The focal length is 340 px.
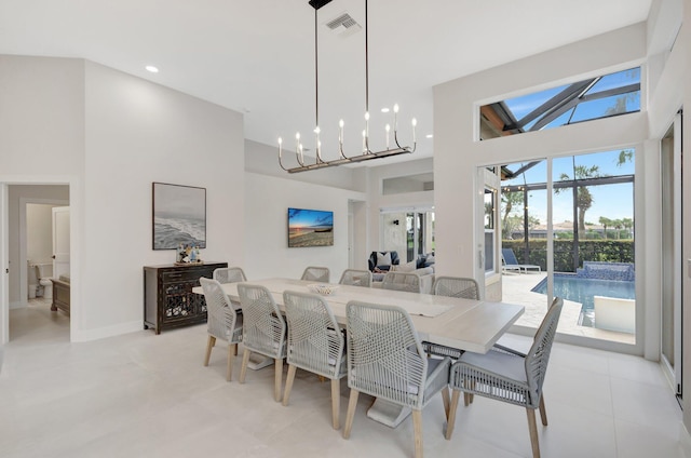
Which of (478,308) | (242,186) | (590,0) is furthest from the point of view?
(242,186)

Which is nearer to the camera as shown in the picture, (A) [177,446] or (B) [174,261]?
(A) [177,446]

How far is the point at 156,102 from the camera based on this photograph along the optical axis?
4590 millimetres

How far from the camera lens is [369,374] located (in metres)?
1.99

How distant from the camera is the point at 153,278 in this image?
14.2 feet

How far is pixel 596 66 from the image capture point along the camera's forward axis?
3586mm

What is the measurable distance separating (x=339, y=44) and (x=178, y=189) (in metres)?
2.96

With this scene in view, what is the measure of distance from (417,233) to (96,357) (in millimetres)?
7943

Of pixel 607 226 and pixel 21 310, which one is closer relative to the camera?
pixel 607 226

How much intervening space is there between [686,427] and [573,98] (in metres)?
3.31

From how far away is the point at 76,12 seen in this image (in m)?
3.14

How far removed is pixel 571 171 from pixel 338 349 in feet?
11.3

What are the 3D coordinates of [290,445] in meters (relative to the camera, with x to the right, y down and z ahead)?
(-0.33, 1.31, 2.03)

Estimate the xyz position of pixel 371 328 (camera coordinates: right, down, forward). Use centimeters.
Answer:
(15, 56, 191)

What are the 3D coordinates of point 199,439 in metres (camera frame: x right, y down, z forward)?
(-0.91, 1.31, 2.11)

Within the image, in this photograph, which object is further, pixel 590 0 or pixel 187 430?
pixel 590 0

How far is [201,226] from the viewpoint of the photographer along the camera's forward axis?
16.6 ft

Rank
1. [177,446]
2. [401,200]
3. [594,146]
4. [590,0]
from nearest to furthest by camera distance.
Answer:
[177,446], [590,0], [594,146], [401,200]

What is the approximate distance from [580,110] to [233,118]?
4861mm

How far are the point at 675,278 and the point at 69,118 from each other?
21.0 feet

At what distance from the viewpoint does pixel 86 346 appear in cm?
383

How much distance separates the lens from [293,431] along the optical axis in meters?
2.18

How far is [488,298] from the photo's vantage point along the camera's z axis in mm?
4828
